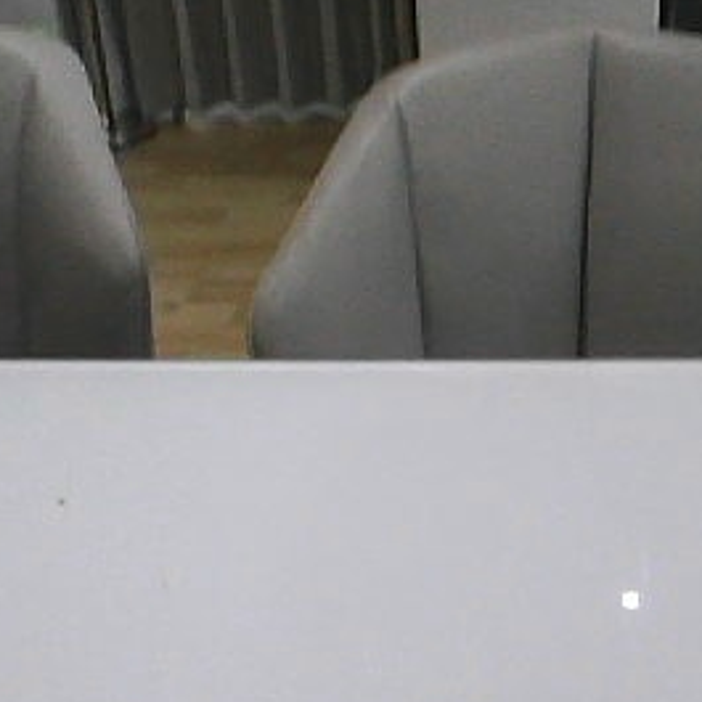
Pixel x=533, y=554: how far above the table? 0 mm
